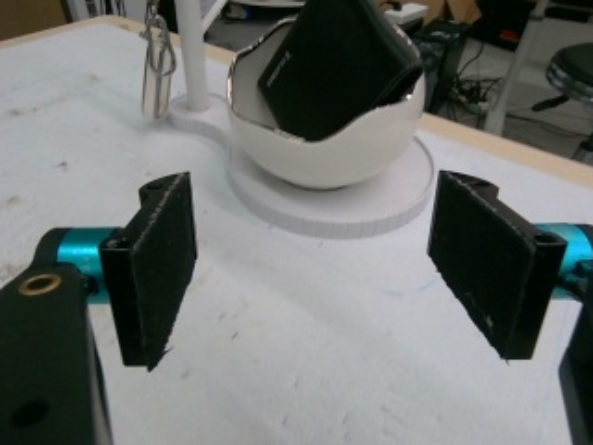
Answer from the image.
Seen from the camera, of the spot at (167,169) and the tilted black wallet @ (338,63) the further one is the spot at (167,169).
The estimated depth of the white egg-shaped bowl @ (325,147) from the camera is 0.239 meters.
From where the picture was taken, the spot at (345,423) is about 0.186 meters away.
